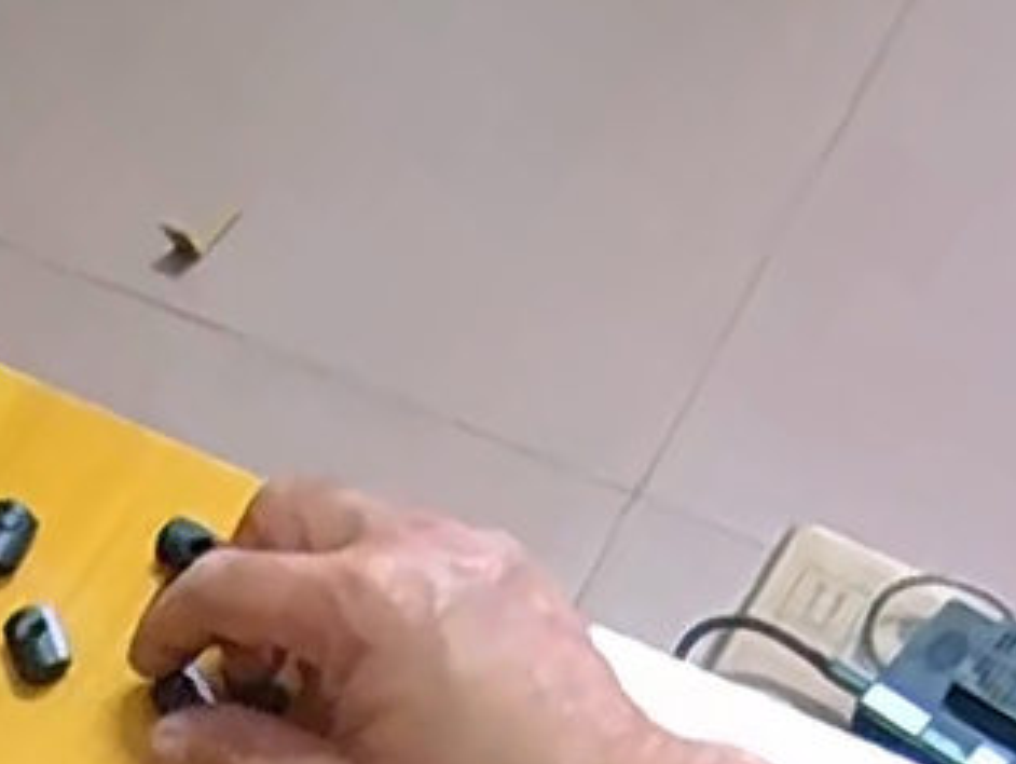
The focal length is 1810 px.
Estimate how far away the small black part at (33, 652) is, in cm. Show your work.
Endpoints: (37, 604), (37, 689)
Actual size ≈ 2.3 cm
Size in the image = 689 - 604 = 85 px
Distance from the camera = focal length * actual size / size in the image = 1810 * 2.3 / 85 = 49.0 cm
